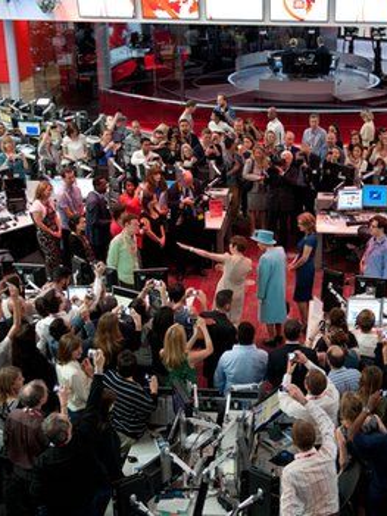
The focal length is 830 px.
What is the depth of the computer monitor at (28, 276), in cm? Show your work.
Opposite edges: (17, 272), (45, 272)
Physical size: about 29.4 cm
Size in the image = 45 - 17 = 28 px
Depth = focal length * physical size / size in the image = 830 * 29.4 / 28 = 871.5 cm
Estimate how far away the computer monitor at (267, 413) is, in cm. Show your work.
Opposite edges: (278, 390), (254, 431)
Physical size: about 33.3 cm
Size in the image = sqrt((278 - 254)^2 + (431 - 390)^2) = 48 px
Depth = focal length * physical size / size in the image = 830 * 33.3 / 48 = 575.8 cm
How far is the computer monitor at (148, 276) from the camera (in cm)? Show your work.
Opposite edges: (134, 279), (167, 277)
Physical size: about 33.9 cm
Size in the image = sqrt((167 - 134)^2 + (279 - 277)^2) = 33 px
Depth = focal length * physical size / size in the image = 830 * 33.9 / 33 = 852.6 cm
